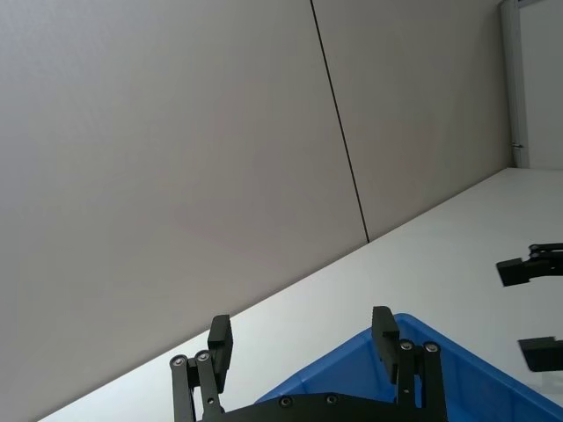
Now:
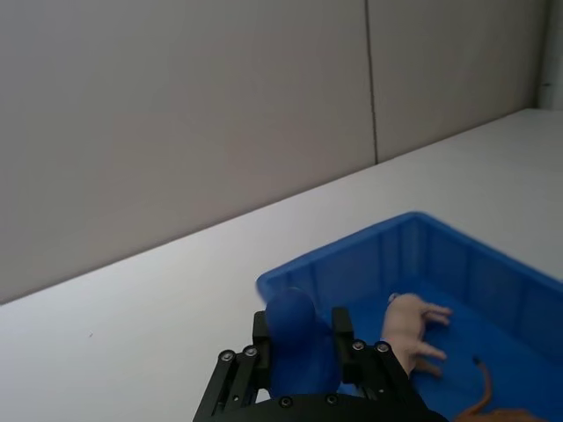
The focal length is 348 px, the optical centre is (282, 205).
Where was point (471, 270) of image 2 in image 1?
[461, 376]
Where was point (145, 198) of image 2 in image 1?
[146, 310]
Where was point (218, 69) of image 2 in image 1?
[206, 181]
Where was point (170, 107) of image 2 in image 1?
[164, 222]
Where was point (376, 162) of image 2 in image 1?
[367, 240]
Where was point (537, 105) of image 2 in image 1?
[516, 164]
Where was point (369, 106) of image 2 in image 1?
[353, 191]
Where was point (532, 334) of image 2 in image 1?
out of view
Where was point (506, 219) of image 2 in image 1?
[497, 298]
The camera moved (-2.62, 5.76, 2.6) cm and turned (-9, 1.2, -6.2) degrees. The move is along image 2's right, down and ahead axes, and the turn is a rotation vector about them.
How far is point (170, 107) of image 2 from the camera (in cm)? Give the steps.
In image 1: (164, 222)
Lens distortion: small
With the camera's turn undone = (164, 222) rotated by (9, -1.2, 6.2) degrees = (157, 154)
Shift in y = 154 - 107 = 47 px
Pixels from centre = 154 - 205 = -51 px
Depth = (focal length * move down - pixels from centre * move ahead) / shift = (348 * 5.76 - (-51) * 2.6) / 47 = (2004.48 - (-132.6)) / 47 = 2137.08 / 47 = 45.5 cm
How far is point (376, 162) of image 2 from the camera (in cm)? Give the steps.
In image 1: (367, 240)
Lens distortion: small
With the camera's turn undone = (367, 240) rotated by (9, -1.2, 6.2) degrees = (358, 194)
Shift in y = 194 - 162 = 32 px
Pixels from centre = 194 - 205 = -11 px
Depth = (focal length * move down - pixels from centre * move ahead) / shift = (348 * 5.76 - (-11) * 2.6) / 32 = (2004.48 - (-28.6)) / 32 = 2033.08 / 32 = 63.5 cm
